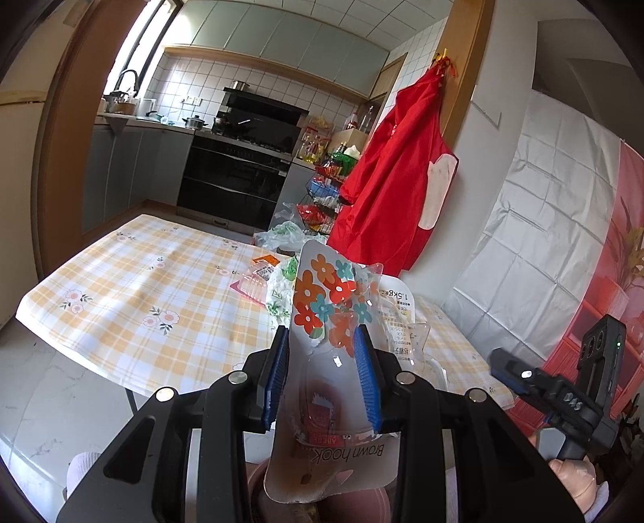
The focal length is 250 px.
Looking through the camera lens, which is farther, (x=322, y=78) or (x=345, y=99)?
(x=345, y=99)

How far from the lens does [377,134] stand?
0.808 m

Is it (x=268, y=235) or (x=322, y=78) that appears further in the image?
(x=322, y=78)

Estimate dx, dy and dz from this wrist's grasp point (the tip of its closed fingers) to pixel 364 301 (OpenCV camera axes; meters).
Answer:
(0.029, -0.013, 0.027)

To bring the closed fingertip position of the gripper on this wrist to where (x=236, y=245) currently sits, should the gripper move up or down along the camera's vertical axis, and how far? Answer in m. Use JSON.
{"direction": "up", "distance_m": 0.106}

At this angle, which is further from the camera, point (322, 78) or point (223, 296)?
point (322, 78)

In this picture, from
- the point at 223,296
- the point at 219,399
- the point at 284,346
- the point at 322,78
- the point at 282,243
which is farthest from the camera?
the point at 322,78

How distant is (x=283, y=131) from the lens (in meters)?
2.213

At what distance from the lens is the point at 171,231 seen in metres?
0.660

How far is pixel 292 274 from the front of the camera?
542 millimetres

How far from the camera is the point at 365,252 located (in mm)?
866

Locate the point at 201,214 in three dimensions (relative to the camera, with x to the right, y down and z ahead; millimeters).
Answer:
(-1073, -481, 2029)

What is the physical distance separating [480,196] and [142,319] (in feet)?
3.777

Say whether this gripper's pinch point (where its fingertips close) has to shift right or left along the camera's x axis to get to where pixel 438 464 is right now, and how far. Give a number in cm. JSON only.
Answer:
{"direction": "right", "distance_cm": 2.9}

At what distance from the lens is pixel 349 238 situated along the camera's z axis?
92.3cm

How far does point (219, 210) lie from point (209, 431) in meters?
2.260

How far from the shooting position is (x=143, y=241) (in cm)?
55.0

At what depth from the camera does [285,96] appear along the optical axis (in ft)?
7.007

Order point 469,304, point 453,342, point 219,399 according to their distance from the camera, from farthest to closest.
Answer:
1. point 469,304
2. point 453,342
3. point 219,399

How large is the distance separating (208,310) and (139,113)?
8.241 ft

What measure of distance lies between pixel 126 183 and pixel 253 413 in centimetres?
203.5

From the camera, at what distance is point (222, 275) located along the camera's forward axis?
57.9 cm

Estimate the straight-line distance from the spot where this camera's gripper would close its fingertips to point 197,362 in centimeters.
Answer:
29.9

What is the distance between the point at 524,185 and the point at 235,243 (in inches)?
46.47

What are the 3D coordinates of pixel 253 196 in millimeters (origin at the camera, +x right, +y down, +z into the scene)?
(-584, -617, 2057)

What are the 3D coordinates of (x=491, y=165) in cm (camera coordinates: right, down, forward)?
(70.3, -41.8, 77.9)
